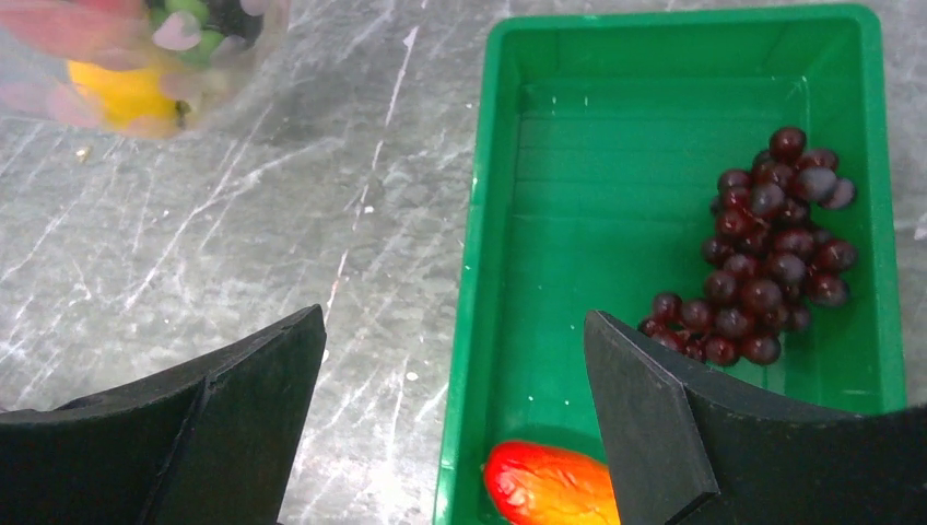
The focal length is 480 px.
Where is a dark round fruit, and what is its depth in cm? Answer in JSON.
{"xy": [789, 139], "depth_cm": 29.8}
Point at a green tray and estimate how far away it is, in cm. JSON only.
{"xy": [638, 101], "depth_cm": 37.1}
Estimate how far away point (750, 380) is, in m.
0.32
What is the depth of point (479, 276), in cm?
31.1
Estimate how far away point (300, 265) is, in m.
0.40
